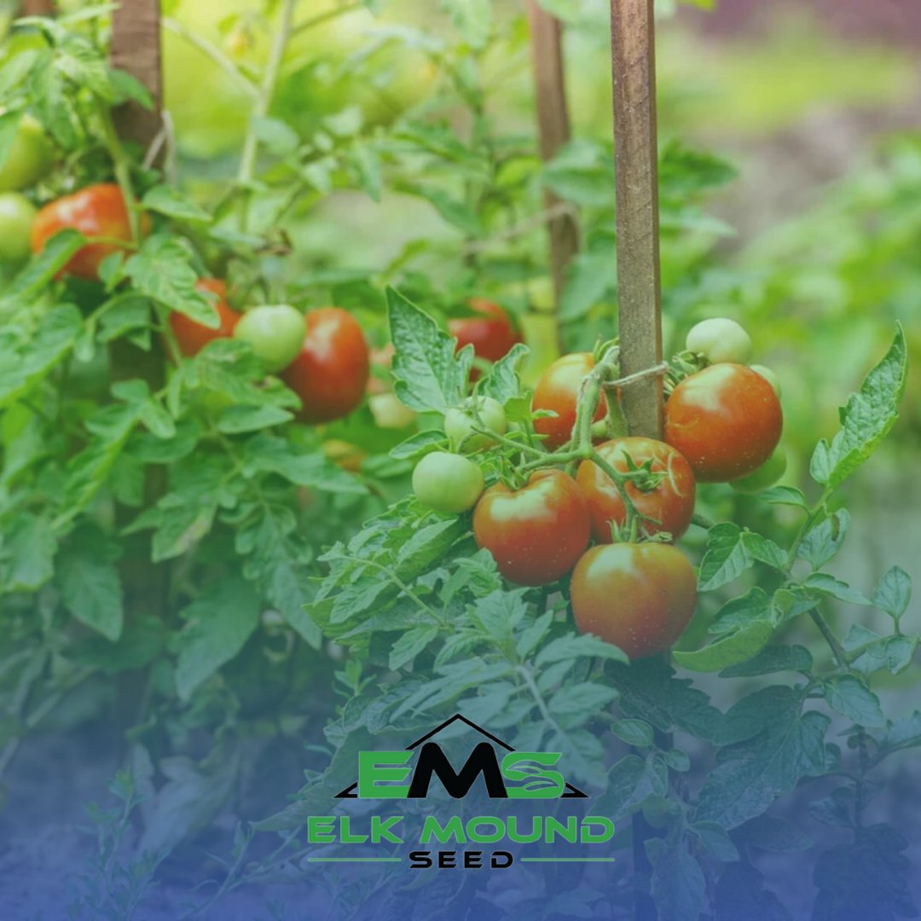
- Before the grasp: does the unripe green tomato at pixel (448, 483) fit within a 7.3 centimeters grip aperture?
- Yes.
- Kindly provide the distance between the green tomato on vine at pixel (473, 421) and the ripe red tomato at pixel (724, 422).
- 14.8 centimeters.
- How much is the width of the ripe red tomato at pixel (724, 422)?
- 6.7 centimeters.
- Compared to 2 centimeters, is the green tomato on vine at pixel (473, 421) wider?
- Yes.
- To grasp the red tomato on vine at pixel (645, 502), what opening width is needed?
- 6.7 centimeters.
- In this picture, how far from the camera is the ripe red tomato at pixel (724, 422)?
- 106.4 centimeters.
